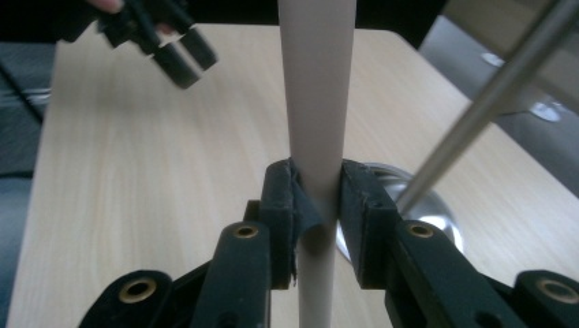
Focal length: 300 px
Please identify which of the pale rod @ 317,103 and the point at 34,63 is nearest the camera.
pale rod @ 317,103
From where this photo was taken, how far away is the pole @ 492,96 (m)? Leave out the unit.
0.187
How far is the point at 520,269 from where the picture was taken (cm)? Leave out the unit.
29.7
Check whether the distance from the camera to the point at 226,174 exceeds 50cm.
no
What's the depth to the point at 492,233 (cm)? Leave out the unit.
31.9
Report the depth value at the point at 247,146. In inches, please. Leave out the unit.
12.9
